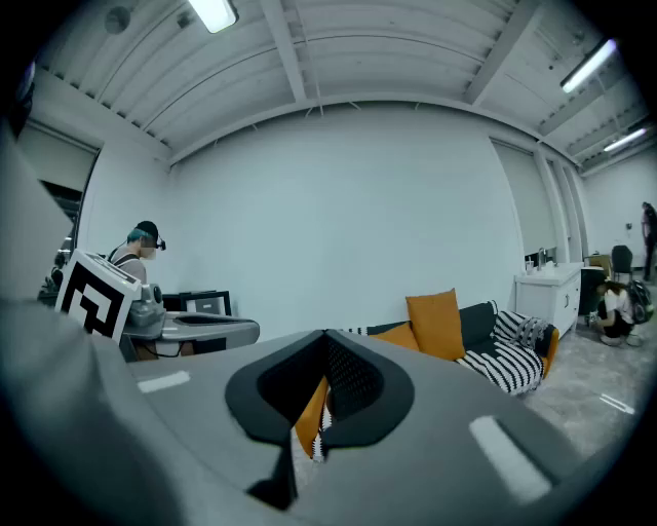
For this image, determine the depth of the orange pillow located at 435,324. If something is missing from the image, reply 'absent'.
Answer:
0.90 m.
Please estimate how far the spot at 345,272 lies from the spot at 363,253.
Answer:
0.21 m.
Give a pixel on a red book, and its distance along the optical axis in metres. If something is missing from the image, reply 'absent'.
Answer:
absent
